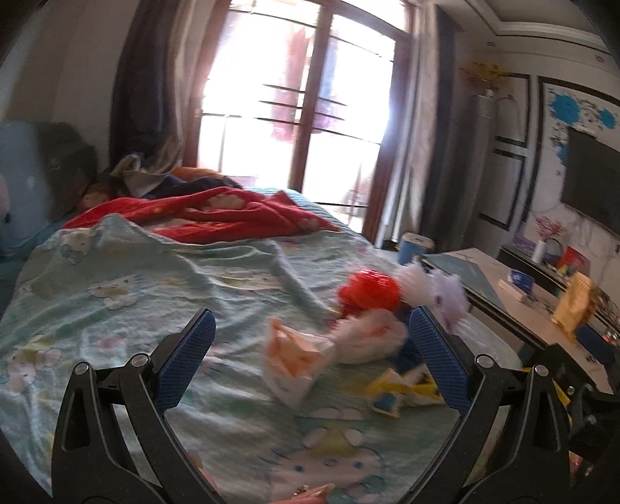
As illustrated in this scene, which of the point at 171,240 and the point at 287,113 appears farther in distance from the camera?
the point at 287,113

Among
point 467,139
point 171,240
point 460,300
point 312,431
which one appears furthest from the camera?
point 467,139

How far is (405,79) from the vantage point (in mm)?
1652

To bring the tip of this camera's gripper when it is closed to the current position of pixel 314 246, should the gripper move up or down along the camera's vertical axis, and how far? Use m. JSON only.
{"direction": "up", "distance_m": 0.037}

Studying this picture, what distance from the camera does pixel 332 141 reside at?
1.778 meters

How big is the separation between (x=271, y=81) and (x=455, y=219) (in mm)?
2063

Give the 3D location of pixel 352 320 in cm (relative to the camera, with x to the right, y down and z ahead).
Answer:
(4.7, 8.1, 25.3)

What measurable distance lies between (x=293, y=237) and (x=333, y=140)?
150.0 cm

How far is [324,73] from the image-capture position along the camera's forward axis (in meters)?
1.476

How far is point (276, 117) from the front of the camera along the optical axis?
4.969 feet

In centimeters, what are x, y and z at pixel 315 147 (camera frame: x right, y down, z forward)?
(4.2, -77.3, 174.4)

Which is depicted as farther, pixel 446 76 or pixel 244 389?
pixel 446 76

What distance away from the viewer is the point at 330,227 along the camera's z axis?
0.607m

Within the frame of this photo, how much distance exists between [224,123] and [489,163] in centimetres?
243.6

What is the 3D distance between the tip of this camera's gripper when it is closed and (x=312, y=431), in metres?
0.129

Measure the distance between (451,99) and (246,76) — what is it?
1849 mm

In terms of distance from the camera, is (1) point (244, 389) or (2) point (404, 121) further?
(2) point (404, 121)

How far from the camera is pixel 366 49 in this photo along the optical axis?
148.0 cm

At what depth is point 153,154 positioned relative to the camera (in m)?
0.929

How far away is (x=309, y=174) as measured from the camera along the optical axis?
1.830 metres

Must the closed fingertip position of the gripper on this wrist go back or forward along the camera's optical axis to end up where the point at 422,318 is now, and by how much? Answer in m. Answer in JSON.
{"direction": "back", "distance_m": 0.036}

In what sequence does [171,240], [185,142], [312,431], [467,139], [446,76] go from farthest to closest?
[467,139]
[446,76]
[185,142]
[171,240]
[312,431]

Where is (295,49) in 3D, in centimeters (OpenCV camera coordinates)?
(-10.6, -145.5, 130.9)

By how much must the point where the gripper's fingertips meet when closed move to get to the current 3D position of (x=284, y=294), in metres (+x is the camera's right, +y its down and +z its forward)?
(-0.037, 0.036, 0.221)

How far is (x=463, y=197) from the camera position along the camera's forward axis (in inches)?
76.88

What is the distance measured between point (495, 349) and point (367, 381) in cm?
24.8

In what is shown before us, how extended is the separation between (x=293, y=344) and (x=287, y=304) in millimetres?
135
